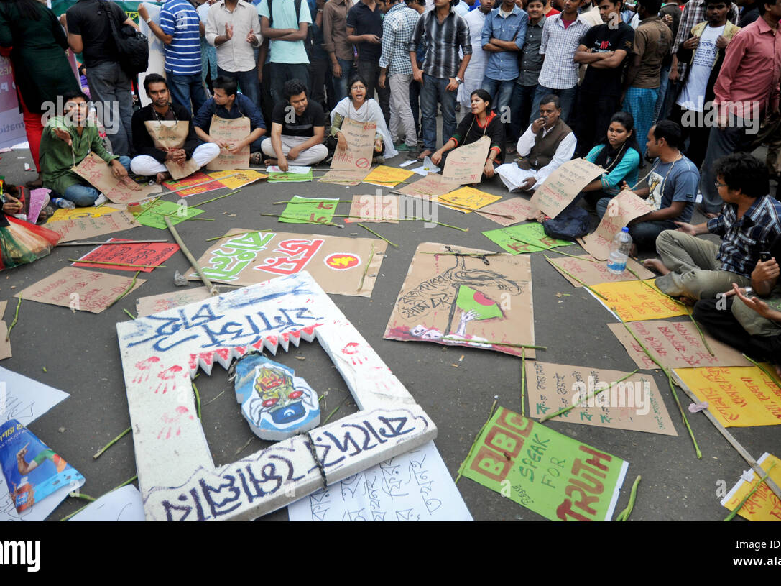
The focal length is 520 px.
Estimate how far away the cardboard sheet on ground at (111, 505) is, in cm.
218.0
